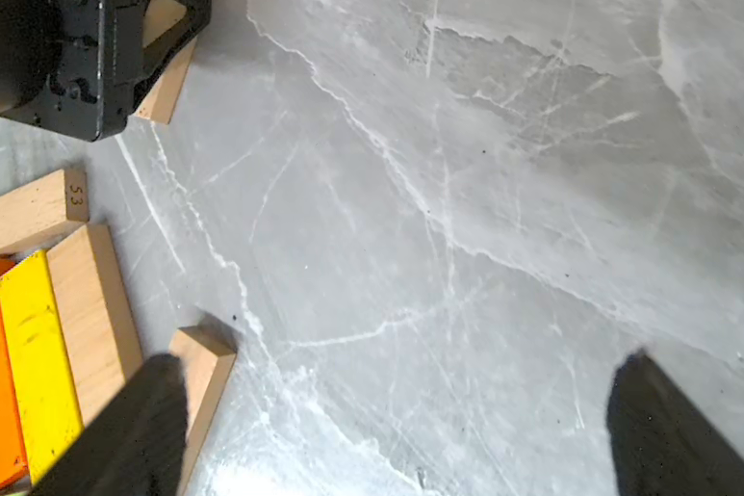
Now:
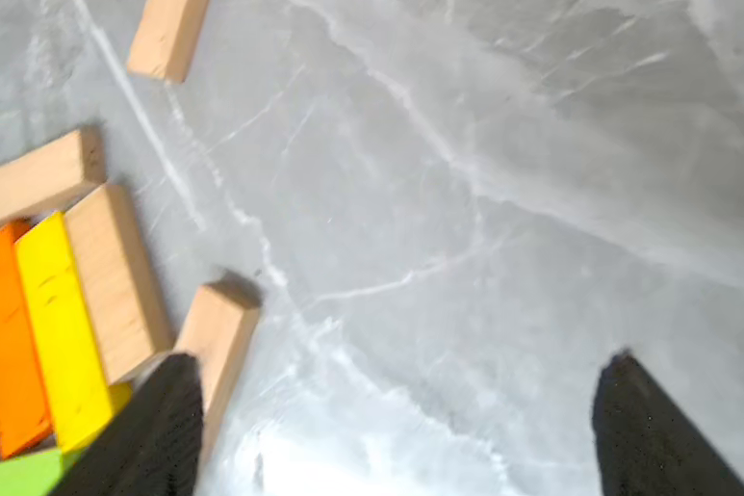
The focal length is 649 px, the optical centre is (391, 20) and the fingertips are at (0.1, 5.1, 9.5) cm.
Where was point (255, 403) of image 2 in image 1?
[228, 450]
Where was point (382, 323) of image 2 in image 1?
[355, 373]
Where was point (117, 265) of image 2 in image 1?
[97, 306]
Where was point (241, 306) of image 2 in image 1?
[217, 351]
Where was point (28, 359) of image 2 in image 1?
[6, 398]
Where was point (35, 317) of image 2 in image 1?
[14, 355]
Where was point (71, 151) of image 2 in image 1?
[56, 189]
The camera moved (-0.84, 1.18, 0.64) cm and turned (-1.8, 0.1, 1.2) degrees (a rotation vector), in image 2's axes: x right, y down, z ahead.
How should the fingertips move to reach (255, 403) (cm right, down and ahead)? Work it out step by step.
In image 1: (228, 450)
Lens distortion: small, but non-square pixels can throw off triangulation
Depth by eye ≈ 26.2 cm
Right of the camera ≈ -5.5 cm
Down from the camera ≈ 14.4 cm
From the fingertips = (right, down, depth) - fingertips = (-5.5, 14.4, 26.2) - (0.1, 5.1, 9.5) = (-5.6, 9.3, 16.7) cm
Would the fingertips close on that exact spot? no
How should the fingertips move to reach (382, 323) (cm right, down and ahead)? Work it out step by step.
In image 1: (355, 373)
Lens distortion: small, but non-square pixels can throw off triangulation
Depth by eye ≈ 25.2 cm
Right of the camera ≈ -0.4 cm
Down from the camera ≈ 11.0 cm
From the fingertips = (right, down, depth) - fingertips = (-0.4, 11.0, 25.2) - (0.1, 5.1, 9.5) = (-0.5, 5.9, 15.7) cm
Would the fingertips close on that exact spot? no
